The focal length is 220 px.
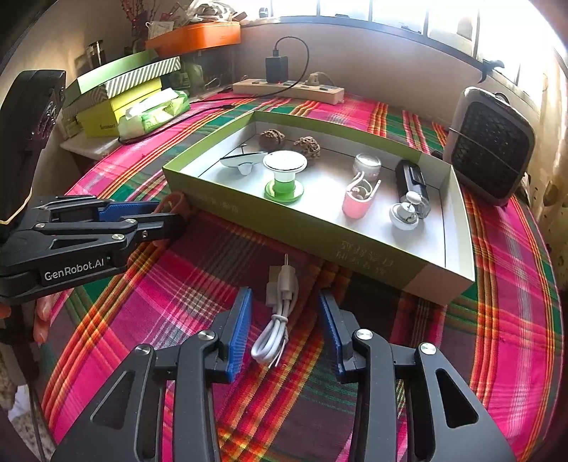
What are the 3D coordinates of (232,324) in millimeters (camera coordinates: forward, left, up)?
(84, 20, -35)

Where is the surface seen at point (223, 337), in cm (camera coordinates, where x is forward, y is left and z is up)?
(7.6, 2.3, -3.8)

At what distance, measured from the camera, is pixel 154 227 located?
125 millimetres

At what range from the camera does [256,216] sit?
0.465 feet

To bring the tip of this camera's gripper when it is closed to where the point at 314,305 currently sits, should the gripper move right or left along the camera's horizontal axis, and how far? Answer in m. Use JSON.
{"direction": "right", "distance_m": 0.018}

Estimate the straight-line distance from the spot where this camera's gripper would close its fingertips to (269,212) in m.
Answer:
0.05

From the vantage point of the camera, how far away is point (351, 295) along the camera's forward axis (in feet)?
0.42

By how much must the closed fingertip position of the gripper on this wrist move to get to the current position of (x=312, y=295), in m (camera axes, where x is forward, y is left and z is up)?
(0.000, -0.017, 0.002)

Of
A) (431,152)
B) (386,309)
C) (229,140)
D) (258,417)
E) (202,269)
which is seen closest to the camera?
(258,417)

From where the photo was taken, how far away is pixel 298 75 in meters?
0.48

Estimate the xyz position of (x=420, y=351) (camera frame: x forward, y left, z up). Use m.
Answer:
(0.062, -0.052, -0.042)

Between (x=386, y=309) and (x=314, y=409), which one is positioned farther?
(x=386, y=309)

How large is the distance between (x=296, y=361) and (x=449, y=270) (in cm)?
9.7

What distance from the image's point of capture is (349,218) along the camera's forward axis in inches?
6.52

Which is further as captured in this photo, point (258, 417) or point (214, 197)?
point (214, 197)

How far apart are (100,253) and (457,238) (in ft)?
0.74

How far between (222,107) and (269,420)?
0.44 meters

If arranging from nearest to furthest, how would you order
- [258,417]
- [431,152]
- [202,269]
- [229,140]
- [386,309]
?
[258,417]
[386,309]
[202,269]
[229,140]
[431,152]

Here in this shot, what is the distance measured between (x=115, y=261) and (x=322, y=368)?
0.391 feet

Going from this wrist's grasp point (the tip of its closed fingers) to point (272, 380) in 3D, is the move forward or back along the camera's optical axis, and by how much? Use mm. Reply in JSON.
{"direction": "back", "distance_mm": 31}

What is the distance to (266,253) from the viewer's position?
14.8 cm

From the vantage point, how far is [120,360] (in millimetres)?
96

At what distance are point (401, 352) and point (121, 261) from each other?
0.13 meters

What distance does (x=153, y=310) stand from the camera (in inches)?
4.76

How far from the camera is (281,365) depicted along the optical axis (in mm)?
103

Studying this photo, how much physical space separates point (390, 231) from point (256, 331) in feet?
0.40

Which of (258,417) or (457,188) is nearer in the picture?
(258,417)
